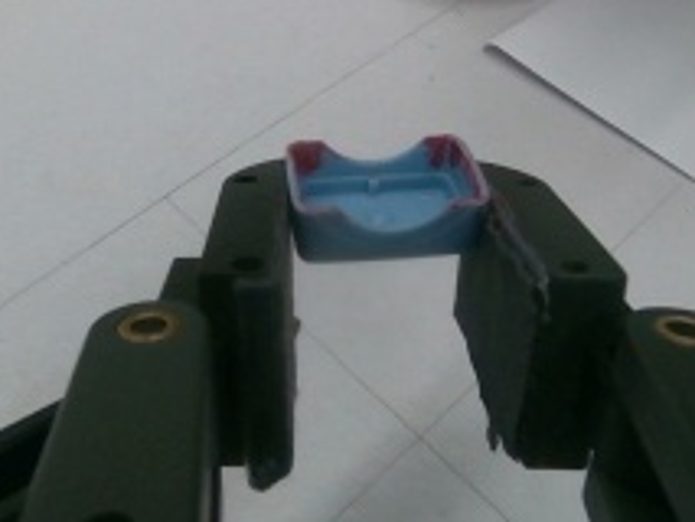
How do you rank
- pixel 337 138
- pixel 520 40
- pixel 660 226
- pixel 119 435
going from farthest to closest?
pixel 520 40 → pixel 337 138 → pixel 660 226 → pixel 119 435

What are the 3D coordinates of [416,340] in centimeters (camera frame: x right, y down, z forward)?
(1.5, 1.8, 16.0)

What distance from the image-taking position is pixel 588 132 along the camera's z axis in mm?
197

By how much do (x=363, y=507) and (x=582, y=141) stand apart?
116mm

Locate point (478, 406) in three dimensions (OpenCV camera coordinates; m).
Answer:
(0.028, 0.031, 0.151)

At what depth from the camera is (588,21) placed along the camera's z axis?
0.732 feet

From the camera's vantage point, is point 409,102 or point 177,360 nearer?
point 177,360

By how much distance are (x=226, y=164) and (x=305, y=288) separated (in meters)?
0.047

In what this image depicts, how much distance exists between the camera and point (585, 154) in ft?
0.631

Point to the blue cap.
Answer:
(383, 200)

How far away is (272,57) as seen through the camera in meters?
0.219

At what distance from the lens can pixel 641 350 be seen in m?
0.072

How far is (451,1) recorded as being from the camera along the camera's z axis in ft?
0.761

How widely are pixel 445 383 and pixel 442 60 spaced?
0.351 ft

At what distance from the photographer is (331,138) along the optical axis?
19.8cm

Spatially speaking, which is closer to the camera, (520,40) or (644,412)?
(644,412)

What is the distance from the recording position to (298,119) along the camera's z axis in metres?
0.203

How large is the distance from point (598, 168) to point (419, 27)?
7.4 cm
